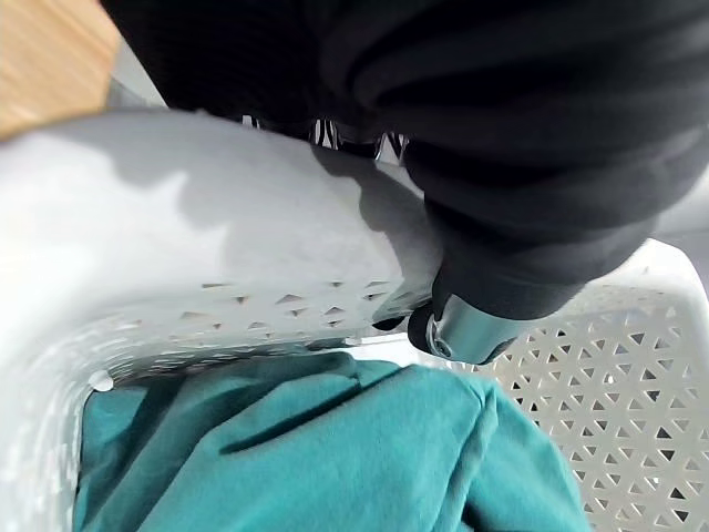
I want to know how far pixel [636, 340] is from the camera. Report lengths in cm.
Answer:
17.9 cm.
Camera distance of pixel [694, 353], in cm?
Answer:
16.2 cm.
what is the distance from camera to pixel [577, 428] minus the distance to pixel [270, 400]
Report lengths in cm.
Answer:
9.3 cm.
Quick one: pixel [680, 416] nearer the lens than pixel [164, 348]?
Answer:
No.
